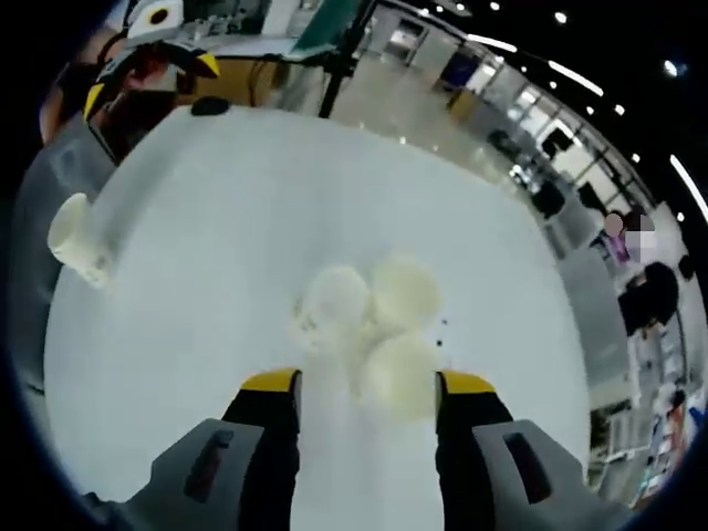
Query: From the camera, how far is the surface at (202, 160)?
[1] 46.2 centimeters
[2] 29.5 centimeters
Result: 2
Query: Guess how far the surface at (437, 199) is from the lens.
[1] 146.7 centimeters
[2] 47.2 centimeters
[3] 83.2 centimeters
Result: 2
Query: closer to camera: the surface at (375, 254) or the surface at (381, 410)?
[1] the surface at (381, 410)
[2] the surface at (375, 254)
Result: 1
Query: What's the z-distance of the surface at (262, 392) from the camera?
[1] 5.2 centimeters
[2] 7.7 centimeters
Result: 2
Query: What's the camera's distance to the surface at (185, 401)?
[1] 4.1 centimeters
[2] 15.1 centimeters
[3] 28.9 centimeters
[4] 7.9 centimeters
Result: 2
